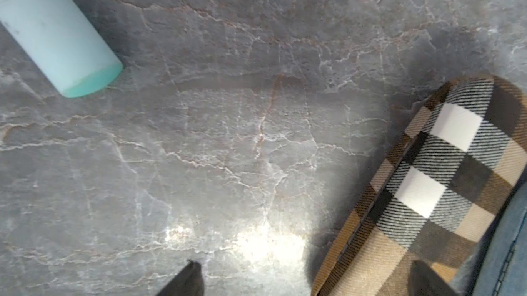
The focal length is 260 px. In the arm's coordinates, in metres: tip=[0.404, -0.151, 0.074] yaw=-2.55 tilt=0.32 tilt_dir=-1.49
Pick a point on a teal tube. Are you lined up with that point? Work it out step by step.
Teal tube: at (62, 49)
Where the gripper would land: (284, 203)
Offset right in the image ≈ -0.087 m
Offset up in the image ≈ 0.078 m
Image right, in the arm's axes = (cos(yaw), sin(yaw)) = (cos(-2.55), sin(-2.55)) = (-0.830, -0.558)
Image up, in the arm's axes = (-sin(yaw), cos(yaw)) = (0.558, -0.830)
Move = offset right · image right + offset up · image up = -0.087 · (-0.830, -0.558) + 0.078 · (0.558, -0.830) = (0.116, -0.016) m
Target = tip + move = (0.404, -0.151) + (0.116, -0.016) = (0.520, -0.167) m
Length of the move = √(0.116² + (-0.016)²) = 0.117 m
Lined up (within 0.02 m)? 0.117 ≥ 0.02, so no
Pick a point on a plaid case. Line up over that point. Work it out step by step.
Plaid case: at (437, 192)
Where the gripper would land: (284, 203)
Offset right in the image ≈ 0.066 m
Offset up in the image ≈ 0.019 m
Image right, in the arm's axes = (cos(yaw), sin(yaw)) = (cos(-2.55), sin(-2.55)) = (-0.830, -0.558)
Image up, in the arm's axes = (-sin(yaw), cos(yaw)) = (0.558, -0.830)
Move = offset right · image right + offset up · image up = 0.066 · (-0.830, -0.558) + 0.019 · (0.558, -0.830) = (-0.044, -0.053) m
Target = tip + move = (0.404, -0.151) + (-0.044, -0.053) = (0.360, -0.204) m
Length of the move = √((-0.044)² + (-0.053)²) = 0.069 m
Already lined up (within 0.02 m)? 0.069 ≥ 0.02, so no
